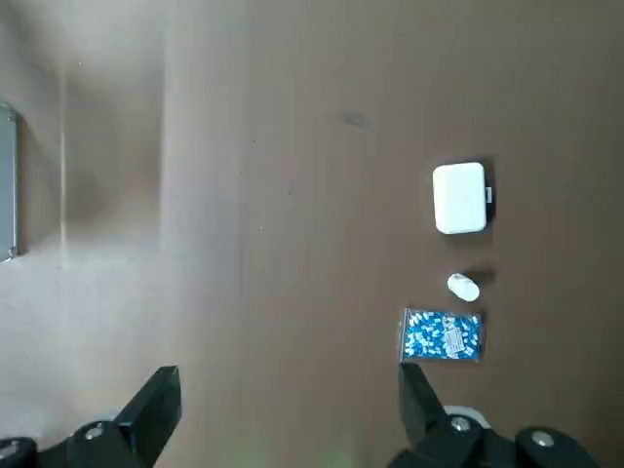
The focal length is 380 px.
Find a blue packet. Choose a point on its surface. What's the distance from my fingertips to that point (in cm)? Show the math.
Where the fingertips would meet: at (292, 368), depth ≈ 15.6 cm
Blue packet: at (434, 333), depth ≈ 64.3 cm
Forward = object depth - fingertip depth = 64.3 - 15.6 = 48.7 cm
Right of the fingertips ≈ 21.5 cm
Down from the fingertips ≈ 11.3 cm
Straight-line distance = √(forward² + right² + down²) = √(48.7² + 21.5² + 11.3²) = 54.4 cm
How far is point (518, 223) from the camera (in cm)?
62.6
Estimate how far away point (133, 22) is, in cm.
58.4
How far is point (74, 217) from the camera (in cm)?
62.6
